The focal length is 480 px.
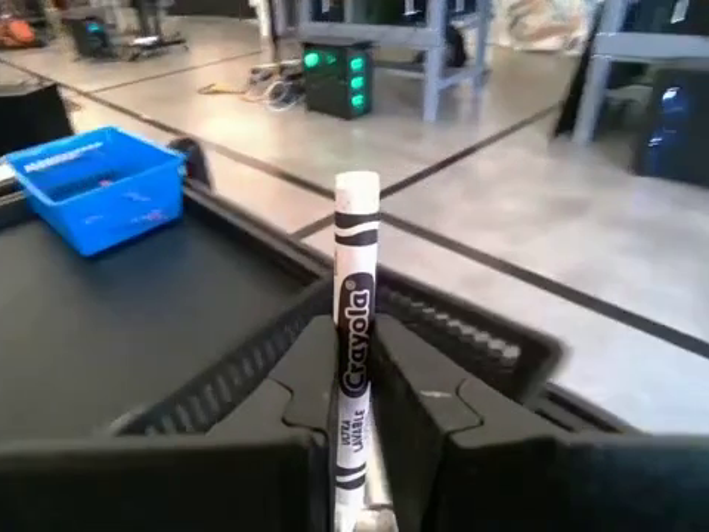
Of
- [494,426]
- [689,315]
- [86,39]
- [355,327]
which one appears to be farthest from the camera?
[86,39]

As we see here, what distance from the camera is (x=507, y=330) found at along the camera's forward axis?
0.720 feet

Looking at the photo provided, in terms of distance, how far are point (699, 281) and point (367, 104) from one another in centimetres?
219.7

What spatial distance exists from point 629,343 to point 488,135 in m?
1.69

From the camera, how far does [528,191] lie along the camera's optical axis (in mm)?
2203

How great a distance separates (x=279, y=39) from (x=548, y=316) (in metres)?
3.39

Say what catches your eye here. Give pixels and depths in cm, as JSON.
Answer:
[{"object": "white crayon", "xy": [353, 296], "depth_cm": 9.9}]

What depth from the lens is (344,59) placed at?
3001mm

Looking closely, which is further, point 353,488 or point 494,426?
point 353,488

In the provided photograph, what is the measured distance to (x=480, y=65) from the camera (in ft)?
10.84

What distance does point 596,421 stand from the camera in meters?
0.22

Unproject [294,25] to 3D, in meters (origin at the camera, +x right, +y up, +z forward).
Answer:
(-0.482, 1.916, 3.804)

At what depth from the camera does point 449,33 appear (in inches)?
124.50

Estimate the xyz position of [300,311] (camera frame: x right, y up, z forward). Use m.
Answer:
(-0.026, -0.021, 0.227)

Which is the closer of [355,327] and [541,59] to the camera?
[355,327]

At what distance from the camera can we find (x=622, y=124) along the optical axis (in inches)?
111.16

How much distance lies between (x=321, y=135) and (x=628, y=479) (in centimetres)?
301.7

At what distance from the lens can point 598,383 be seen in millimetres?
1282
